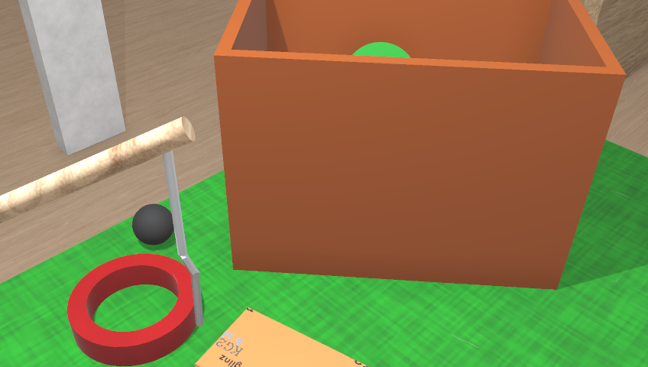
How far does the camera sit from the point at <135, 92>?
Roughly 2326 mm.
What depth does the camera see the hex key at <195, 287> at?
Roughly 250 mm.
What is the direct line distance between the hex key at <195, 287> and the ball at <153, 224>?
Roughly 393 mm.
Depth estimate for the point at <642, 144>, please.
Roughly 2116 mm.
For the log: distance between the point at <508, 272> and the point at <525, 15>?
Roughly 252 mm.
From the viewpoint of this shot, is the ball at <153, 224> under 400 mm away? (Y/N)
N.
